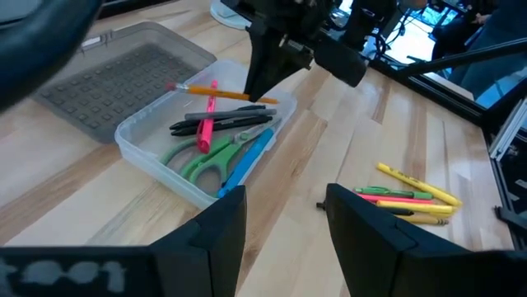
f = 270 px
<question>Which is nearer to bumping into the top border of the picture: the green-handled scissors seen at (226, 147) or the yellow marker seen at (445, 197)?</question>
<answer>the green-handled scissors</answer>
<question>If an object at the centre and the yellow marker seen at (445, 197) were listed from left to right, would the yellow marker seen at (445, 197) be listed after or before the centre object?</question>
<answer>after</answer>
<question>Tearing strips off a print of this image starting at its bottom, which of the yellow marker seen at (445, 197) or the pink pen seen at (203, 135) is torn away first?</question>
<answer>the yellow marker</answer>
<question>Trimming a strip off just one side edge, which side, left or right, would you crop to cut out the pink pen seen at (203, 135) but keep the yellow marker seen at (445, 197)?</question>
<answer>left</answer>
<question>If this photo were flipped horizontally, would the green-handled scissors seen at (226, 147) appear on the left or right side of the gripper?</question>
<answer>right</answer>
